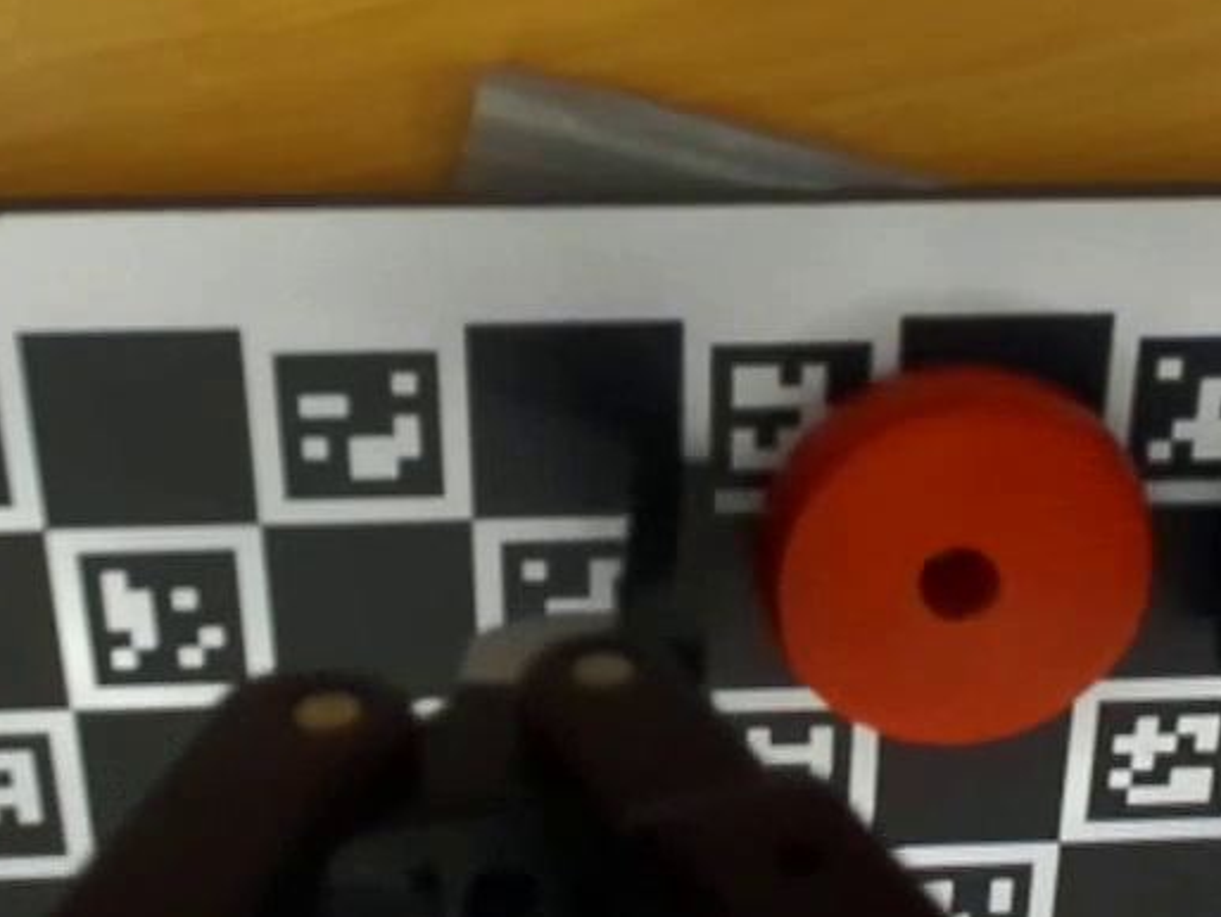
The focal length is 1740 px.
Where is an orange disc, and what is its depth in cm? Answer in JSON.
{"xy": [958, 533], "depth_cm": 15.6}
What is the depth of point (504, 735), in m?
0.124
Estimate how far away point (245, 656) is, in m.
0.169
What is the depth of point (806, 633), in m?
0.159
